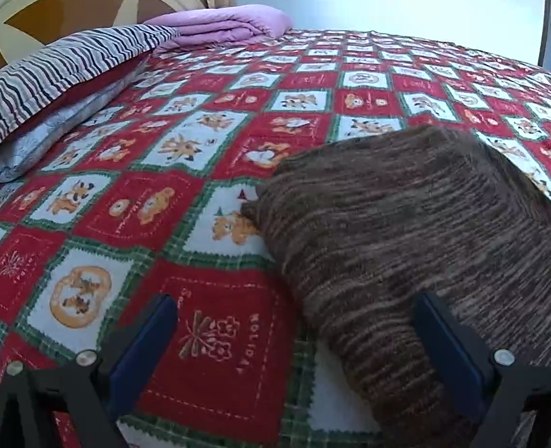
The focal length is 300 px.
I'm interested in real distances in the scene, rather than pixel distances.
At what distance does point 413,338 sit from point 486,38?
244.9 centimetres

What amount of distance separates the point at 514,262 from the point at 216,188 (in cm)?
21.8

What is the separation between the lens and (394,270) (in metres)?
0.120

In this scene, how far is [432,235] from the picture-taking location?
0.454 ft

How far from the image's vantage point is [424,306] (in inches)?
3.68

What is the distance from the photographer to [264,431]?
0.106 m

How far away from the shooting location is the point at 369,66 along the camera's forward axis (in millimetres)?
502

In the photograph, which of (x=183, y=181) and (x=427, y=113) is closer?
(x=183, y=181)

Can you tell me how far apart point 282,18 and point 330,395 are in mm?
1252

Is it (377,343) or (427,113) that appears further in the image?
(427,113)

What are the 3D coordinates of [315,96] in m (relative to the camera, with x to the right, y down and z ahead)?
(0.056, -0.185, 0.395)

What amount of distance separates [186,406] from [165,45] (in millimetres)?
1123

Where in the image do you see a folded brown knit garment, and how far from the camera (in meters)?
[422,232], 0.140 meters

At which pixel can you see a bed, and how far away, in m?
(215, 342), 0.139 m

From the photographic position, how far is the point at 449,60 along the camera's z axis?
618 millimetres

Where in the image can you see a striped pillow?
(47, 83)

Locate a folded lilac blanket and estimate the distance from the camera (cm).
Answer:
(225, 23), 80.9 cm

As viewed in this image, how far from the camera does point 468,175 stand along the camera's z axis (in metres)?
0.170

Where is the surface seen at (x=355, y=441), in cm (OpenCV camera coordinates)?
(3.3, 9.5, 9.9)

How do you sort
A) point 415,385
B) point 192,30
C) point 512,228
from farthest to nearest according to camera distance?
point 192,30 → point 512,228 → point 415,385

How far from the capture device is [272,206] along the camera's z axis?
0.521 feet
